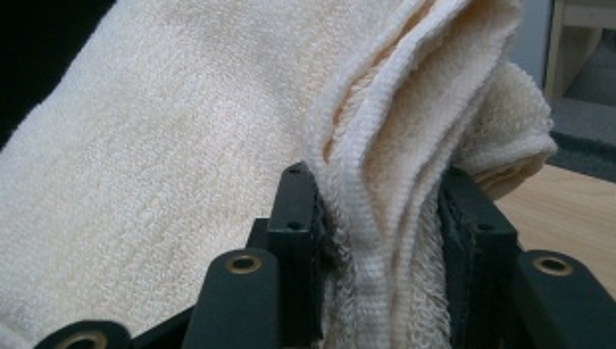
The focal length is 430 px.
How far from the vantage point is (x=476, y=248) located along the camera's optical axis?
0.233ft

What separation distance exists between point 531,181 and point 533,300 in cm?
40.9

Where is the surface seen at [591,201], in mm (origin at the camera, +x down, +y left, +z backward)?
(25, -266, -386)

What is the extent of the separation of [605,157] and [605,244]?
1.07m

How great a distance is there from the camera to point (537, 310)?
60 mm

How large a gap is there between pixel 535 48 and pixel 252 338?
1.45 meters

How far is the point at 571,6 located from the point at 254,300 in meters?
1.41

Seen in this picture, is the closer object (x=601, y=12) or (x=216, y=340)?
(x=216, y=340)

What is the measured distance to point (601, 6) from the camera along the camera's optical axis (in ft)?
3.62

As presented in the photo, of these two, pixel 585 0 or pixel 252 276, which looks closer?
pixel 252 276

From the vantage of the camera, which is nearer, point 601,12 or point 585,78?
point 601,12

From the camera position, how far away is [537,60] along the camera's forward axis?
1275 millimetres

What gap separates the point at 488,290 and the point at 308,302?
3.2 centimetres

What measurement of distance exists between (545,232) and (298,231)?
36.9cm

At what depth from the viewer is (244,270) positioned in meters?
0.07

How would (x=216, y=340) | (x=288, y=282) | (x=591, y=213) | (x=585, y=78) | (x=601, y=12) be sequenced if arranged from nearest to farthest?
1. (x=216, y=340)
2. (x=288, y=282)
3. (x=591, y=213)
4. (x=601, y=12)
5. (x=585, y=78)

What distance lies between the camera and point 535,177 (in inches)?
16.68

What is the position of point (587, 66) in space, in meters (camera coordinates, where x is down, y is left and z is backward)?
(-0.398, -1.032, -1.515)

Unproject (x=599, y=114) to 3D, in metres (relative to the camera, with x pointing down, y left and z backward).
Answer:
(-0.193, -0.932, -1.311)

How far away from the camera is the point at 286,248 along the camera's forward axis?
0.07 m

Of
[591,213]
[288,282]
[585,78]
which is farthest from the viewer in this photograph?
[585,78]

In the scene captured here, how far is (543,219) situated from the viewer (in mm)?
383

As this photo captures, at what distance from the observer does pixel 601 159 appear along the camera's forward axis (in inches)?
48.12
